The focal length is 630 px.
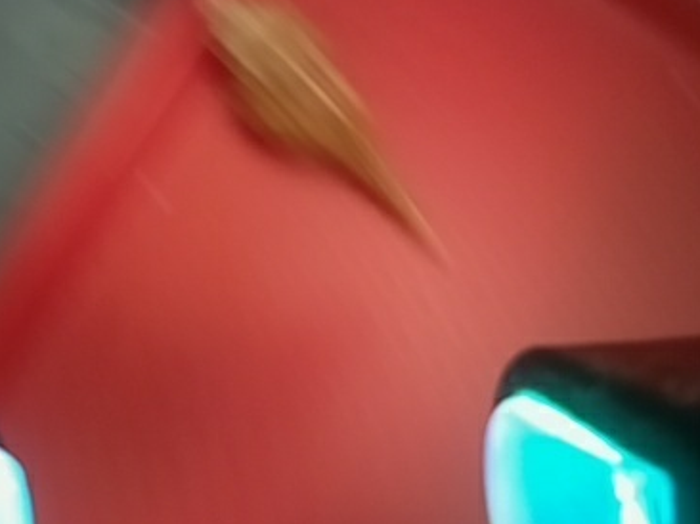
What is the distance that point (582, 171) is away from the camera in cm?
19.3

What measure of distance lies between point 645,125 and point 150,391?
0.165 meters

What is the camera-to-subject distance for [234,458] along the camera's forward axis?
0.571ft

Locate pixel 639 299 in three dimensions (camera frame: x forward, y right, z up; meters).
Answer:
(0.193, 0.084, -0.011)

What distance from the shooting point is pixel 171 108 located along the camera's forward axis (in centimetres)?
17.8

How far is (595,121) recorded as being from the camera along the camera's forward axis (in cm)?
19.4

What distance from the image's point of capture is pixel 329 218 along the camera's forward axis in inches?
7.19

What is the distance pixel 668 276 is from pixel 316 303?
0.104 m

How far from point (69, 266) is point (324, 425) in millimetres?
85

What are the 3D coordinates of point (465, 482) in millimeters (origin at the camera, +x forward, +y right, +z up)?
(182, 32, -61)

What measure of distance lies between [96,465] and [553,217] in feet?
0.485

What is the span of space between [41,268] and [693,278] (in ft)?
0.625

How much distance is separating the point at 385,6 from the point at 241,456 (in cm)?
13.7

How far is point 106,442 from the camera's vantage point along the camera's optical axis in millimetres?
170

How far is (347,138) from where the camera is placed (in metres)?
0.184

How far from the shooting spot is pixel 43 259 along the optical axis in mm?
172

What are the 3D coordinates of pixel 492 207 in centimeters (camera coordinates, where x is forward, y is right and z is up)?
(18.9, 4.1, 1.6)

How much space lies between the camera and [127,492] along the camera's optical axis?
17.0 centimetres
